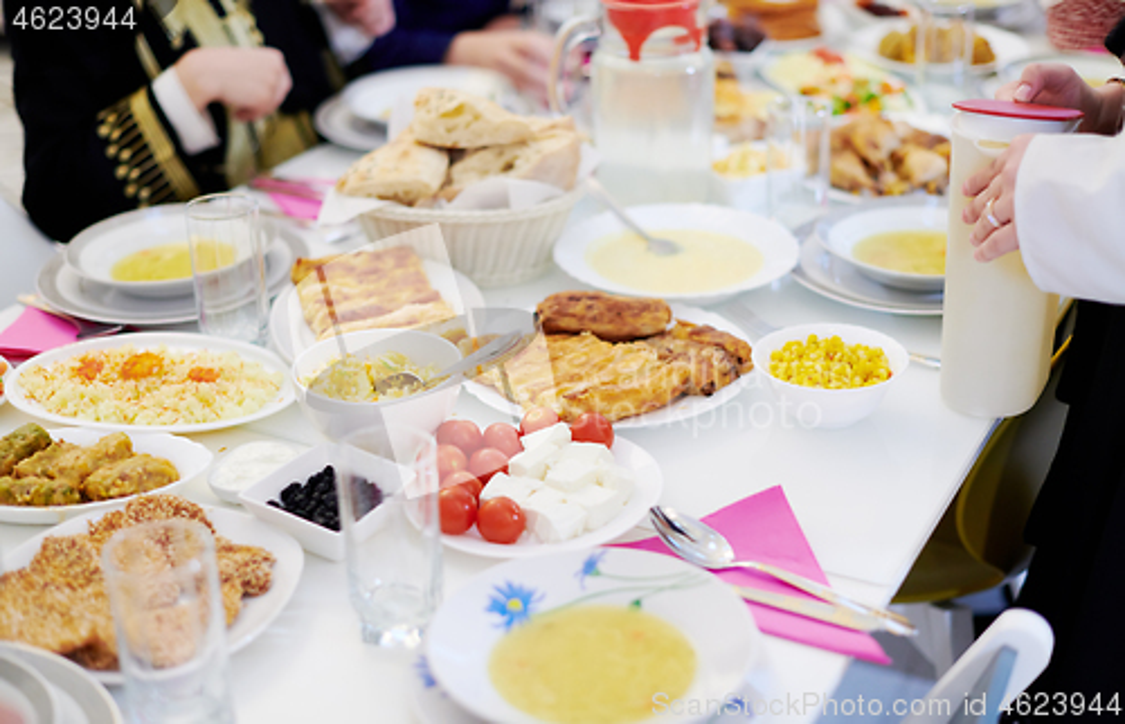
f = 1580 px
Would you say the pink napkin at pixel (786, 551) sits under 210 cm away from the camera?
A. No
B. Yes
B
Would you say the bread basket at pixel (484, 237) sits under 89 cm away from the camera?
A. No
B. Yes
A
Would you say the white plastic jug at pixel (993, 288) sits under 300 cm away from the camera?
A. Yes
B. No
A
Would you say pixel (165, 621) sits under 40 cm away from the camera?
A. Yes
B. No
B
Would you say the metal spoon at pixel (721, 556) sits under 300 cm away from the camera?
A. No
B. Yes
B
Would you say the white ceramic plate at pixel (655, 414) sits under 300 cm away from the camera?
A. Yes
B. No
A
